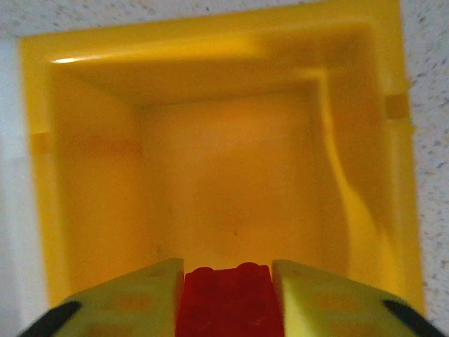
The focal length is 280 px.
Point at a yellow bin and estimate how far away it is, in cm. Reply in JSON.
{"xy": [223, 140], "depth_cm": 15.9}
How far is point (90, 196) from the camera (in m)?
0.103
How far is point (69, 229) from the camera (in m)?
0.090
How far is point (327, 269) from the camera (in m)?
0.153
